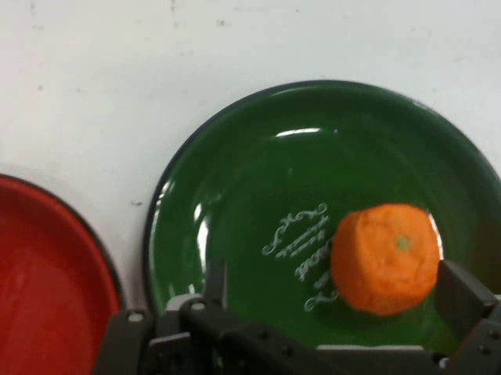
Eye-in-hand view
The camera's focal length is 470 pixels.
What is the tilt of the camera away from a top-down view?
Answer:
22°
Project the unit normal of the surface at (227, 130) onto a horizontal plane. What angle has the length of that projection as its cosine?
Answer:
31°
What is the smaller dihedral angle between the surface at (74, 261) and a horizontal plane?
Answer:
50°
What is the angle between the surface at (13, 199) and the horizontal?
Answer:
56°
